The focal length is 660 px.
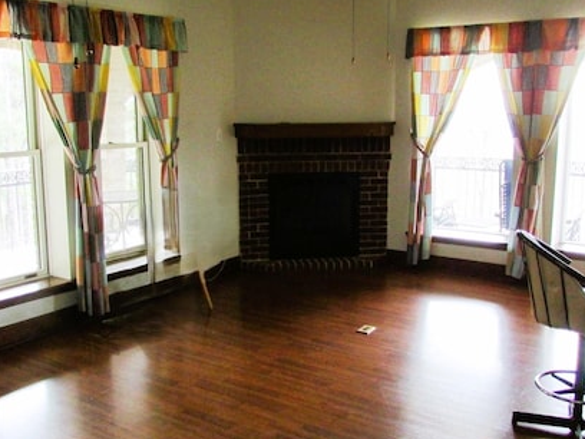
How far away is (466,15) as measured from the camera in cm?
575

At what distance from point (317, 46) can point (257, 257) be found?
2.06 meters

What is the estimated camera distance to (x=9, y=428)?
327cm

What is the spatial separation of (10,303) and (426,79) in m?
3.94

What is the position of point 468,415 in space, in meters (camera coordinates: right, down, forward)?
(0.90, 1.00, 3.37)

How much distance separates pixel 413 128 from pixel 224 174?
5.91 ft

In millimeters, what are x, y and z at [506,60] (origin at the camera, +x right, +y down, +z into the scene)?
(1824, -1348, 5595)

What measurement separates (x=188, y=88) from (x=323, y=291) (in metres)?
2.06

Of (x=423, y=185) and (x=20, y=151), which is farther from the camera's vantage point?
(x=423, y=185)

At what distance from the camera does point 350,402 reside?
139 inches

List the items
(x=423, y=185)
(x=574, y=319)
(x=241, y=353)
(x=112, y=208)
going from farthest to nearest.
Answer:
1. (x=423, y=185)
2. (x=112, y=208)
3. (x=241, y=353)
4. (x=574, y=319)

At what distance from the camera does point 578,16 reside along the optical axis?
17.3 ft

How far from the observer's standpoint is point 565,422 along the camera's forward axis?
319 centimetres

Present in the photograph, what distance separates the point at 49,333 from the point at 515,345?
3.15m

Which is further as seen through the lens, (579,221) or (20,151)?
(579,221)

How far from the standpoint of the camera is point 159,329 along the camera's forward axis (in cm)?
470

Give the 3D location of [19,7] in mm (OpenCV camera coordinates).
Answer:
(-1689, -1308, 4064)

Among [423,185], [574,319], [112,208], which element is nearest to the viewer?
[574,319]

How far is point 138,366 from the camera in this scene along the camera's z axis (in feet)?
13.2

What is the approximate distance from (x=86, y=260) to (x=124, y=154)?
39.0 inches

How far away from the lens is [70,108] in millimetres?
4465

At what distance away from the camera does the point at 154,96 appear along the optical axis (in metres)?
5.10

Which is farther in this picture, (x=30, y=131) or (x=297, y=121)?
(x=297, y=121)
